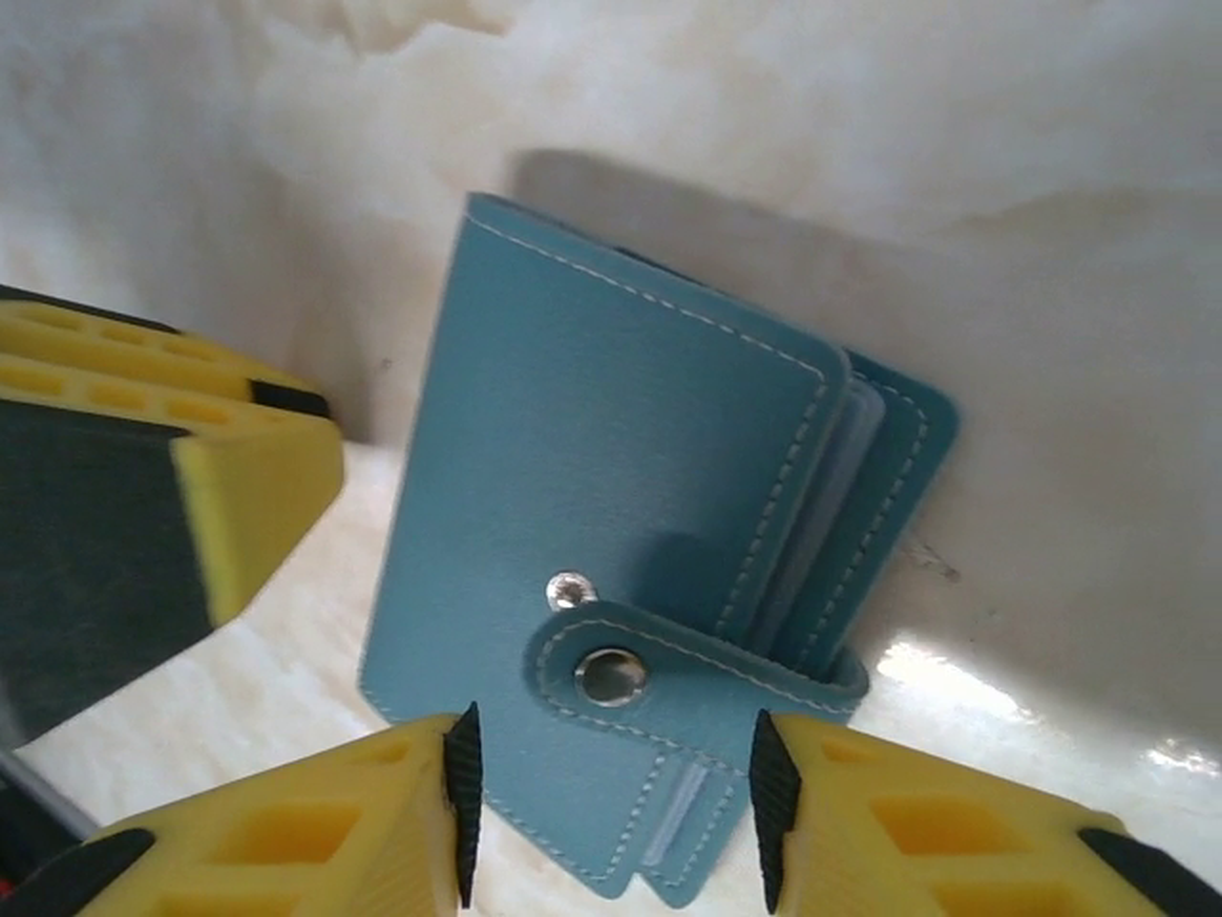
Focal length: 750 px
the wallet @ column 663, row 488 real width	79 mm
the wallet @ column 663, row 488 camera range	107 mm
